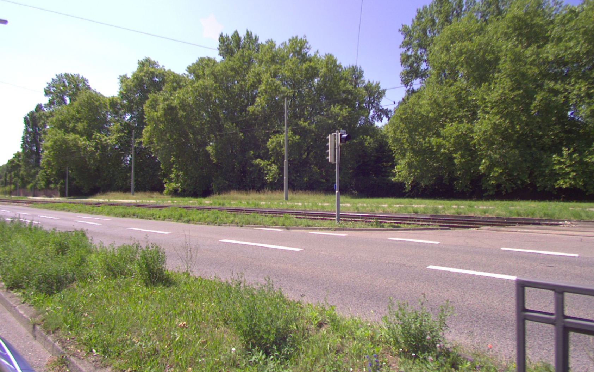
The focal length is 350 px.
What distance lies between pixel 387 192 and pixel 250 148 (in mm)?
20832

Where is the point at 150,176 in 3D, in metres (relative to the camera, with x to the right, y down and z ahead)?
(-26.02, -1.58, 61.60)

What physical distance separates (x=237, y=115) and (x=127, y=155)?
22.0 meters

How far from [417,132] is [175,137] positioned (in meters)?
32.2

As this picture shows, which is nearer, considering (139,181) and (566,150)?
(566,150)

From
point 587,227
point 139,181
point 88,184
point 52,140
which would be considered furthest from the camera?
point 139,181

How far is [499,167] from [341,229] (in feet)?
85.9

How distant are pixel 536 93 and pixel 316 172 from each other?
83.6 feet

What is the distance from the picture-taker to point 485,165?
33326 mm

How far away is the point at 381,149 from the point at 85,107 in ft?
173

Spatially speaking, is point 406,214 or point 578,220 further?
point 406,214

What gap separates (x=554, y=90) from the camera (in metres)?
33.0

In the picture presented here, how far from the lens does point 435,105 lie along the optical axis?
37.9 meters

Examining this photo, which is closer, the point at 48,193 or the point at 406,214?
the point at 406,214

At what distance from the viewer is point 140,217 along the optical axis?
20941mm

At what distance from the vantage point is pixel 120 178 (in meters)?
60.4

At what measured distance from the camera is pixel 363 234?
11925 millimetres

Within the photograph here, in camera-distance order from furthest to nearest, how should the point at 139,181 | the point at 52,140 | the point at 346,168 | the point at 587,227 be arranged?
the point at 139,181, the point at 52,140, the point at 346,168, the point at 587,227

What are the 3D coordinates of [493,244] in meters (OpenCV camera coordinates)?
(5.19, 1.50, 9.45)

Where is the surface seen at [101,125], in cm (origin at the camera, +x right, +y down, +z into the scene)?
(-3585, -1077, 6349)

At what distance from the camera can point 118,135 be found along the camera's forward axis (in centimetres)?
6129

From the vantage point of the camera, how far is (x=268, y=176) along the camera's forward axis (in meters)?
45.4

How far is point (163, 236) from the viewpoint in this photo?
1190cm
